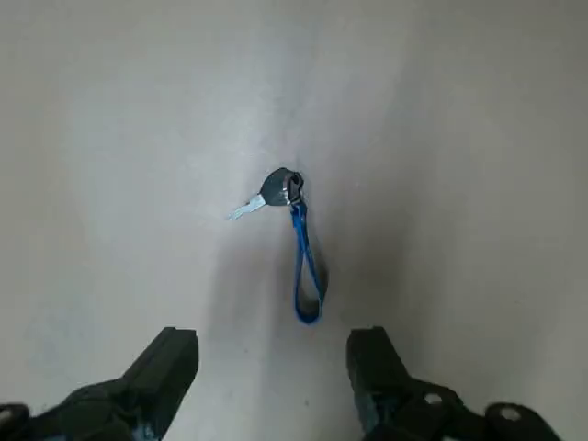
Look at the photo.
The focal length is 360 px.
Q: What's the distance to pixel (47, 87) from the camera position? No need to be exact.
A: Somewhere near 0.27 metres.
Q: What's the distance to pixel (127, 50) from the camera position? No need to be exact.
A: Somewhere near 0.27 metres.
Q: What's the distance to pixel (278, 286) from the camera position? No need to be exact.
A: Somewhere near 0.30 metres.
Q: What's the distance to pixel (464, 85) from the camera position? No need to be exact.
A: Somewhere near 0.28 metres.
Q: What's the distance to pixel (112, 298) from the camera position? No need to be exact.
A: Somewhere near 0.30 metres.
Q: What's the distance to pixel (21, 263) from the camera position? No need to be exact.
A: Somewhere near 0.29 metres.
